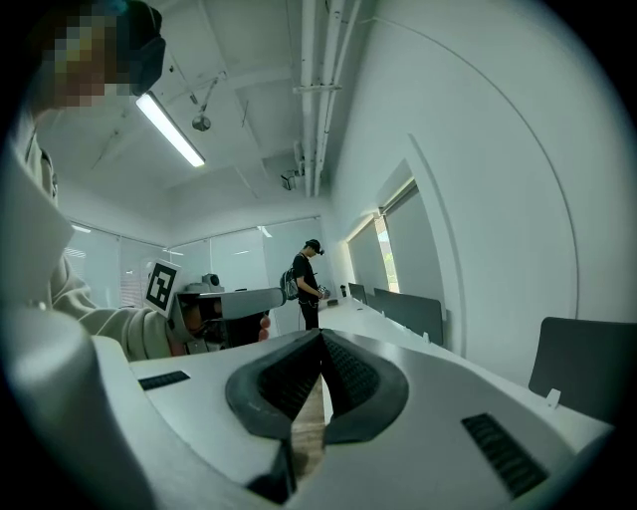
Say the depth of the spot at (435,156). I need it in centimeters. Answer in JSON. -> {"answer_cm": 52}
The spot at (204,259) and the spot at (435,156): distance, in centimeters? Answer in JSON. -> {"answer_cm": 350}
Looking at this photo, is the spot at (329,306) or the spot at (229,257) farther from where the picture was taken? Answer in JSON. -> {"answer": "spot at (229,257)"}
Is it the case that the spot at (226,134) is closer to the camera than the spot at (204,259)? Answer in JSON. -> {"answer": true}
